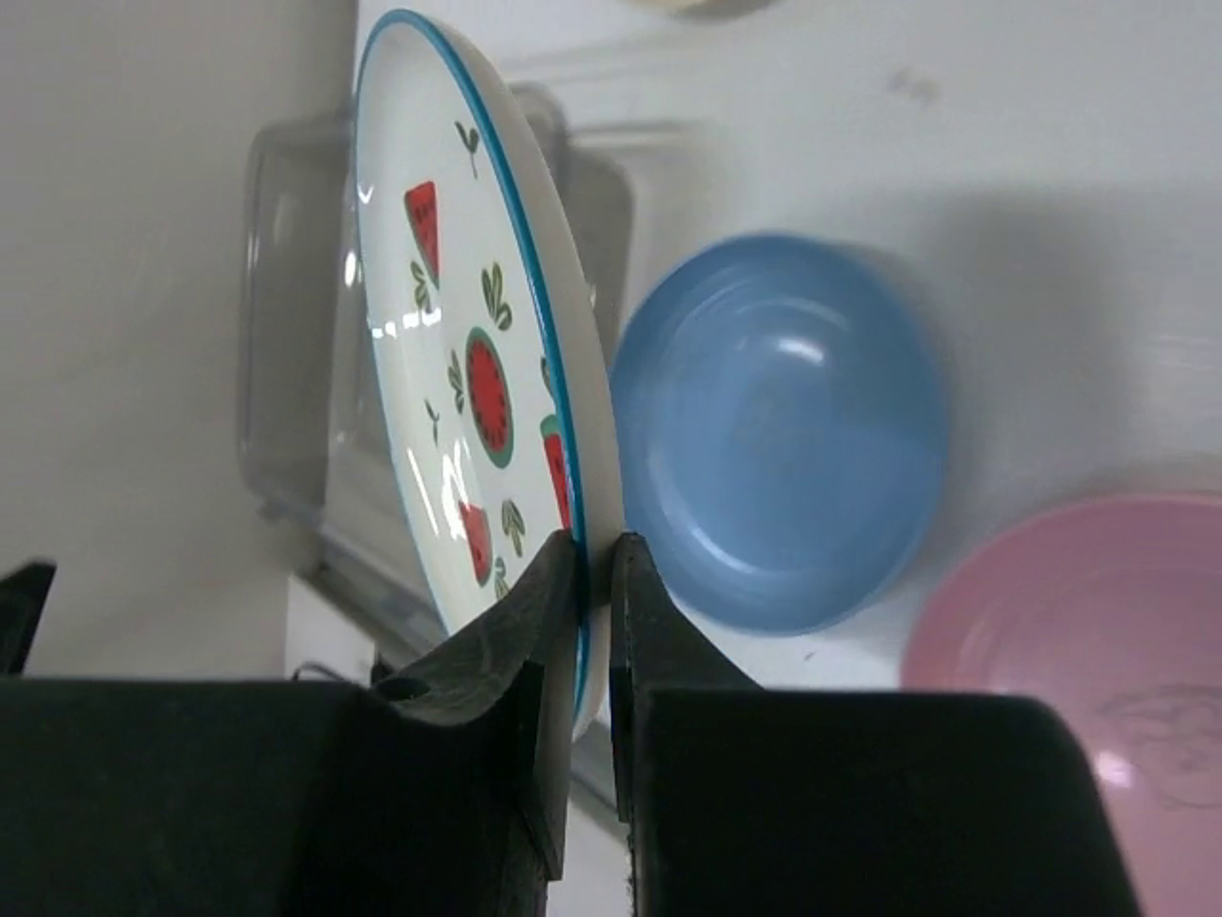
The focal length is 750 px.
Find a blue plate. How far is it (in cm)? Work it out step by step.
Pixel: (778, 396)
Edges: (759, 235), (805, 631)
Apparent size = √((805 - 759)² + (631 - 235)²) = 399 px
Physical size ≈ 19.8 cm
Distance from the camera = focal length · physical size / apparent size = 750 · 19.8 / 399 = 37.2 cm
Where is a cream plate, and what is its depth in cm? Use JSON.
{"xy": [482, 323], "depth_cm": 21.7}
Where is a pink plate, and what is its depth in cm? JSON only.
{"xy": [1089, 612], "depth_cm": 29.2}
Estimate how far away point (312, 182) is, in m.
0.676
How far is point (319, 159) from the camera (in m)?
0.676
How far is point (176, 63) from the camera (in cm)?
64.3
